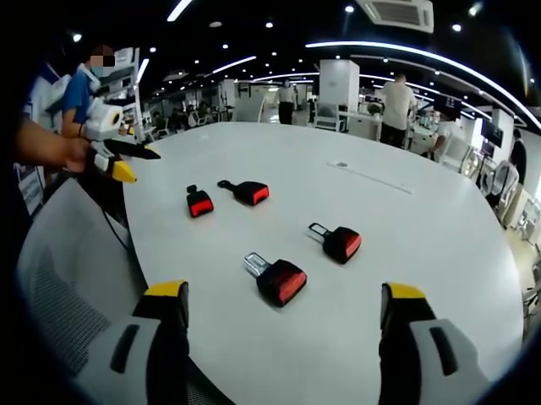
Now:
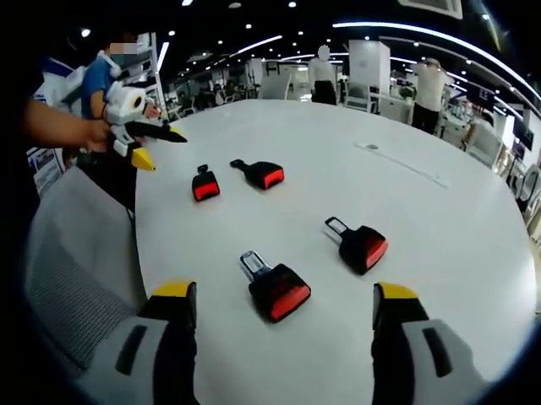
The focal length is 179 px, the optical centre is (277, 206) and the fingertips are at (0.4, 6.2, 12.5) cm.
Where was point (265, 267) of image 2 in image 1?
[266, 263]
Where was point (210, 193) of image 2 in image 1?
[205, 209]
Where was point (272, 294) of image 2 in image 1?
[276, 283]
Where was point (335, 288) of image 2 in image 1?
[323, 275]
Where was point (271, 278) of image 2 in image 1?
[274, 270]
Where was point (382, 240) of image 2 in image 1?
[356, 236]
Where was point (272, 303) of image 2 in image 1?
[278, 290]
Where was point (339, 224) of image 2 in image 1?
[320, 228]
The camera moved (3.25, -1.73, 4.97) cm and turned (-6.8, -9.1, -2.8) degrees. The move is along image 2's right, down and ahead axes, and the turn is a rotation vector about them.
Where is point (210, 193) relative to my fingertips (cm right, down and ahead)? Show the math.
Same point in image 1: (205, 209)
Lens distortion: small
With the camera's turn undone = (205, 209) rotated by (6.8, 9.1, 2.8) degrees = (236, 185)
Shift in x = 236 - 210 = 26 px
Pixels from centre = 236 - 277 = -41 px
Depth = (focal length * move right - pixels from centre * move ahead) / shift = (179 * 3.25 - (-41) * 4.97) / 26 = (581.75 - (-203.77)) / 26 = 785.52 / 26 = 30.2 cm
Right of the camera ≈ -11.8 cm
Down from the camera ≈ -2.3 cm
Offset = (right, down, depth) - fingertips = (-11.8, -2.3, 30.2) - (0.4, 6.2, 12.5) = (-12.2, -8.5, 17.7) cm
Between the fingers? no
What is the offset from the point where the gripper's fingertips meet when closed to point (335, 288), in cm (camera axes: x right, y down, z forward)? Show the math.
Same point in image 1: (323, 275)
Lens distortion: large, but it has little effect on this depth
With the camera's turn undone = (323, 275) rotated by (6.8, 9.1, 2.8) degrees = (349, 257)
Shift in y = 257 - 288 = -31 px
Pixels from centre = 257 - 206 = 51 px
Depth = (focal length * move down - pixels from centre * move ahead) / shift = (179 * (-1.73) - 51 * 4.97) / (-31) = (-309.67 - 253.47) / (-31) = -563.14 / (-31) = 18.2 cm
Right of the camera ≈ 6.6 cm
Down from the camera ≈ 9.3 cm
Offset = (right, down, depth) - fingertips = (6.6, 9.3, 18.2) - (0.4, 6.2, 12.5) = (6.2, 3.1, 5.7) cm
Between the fingers? no
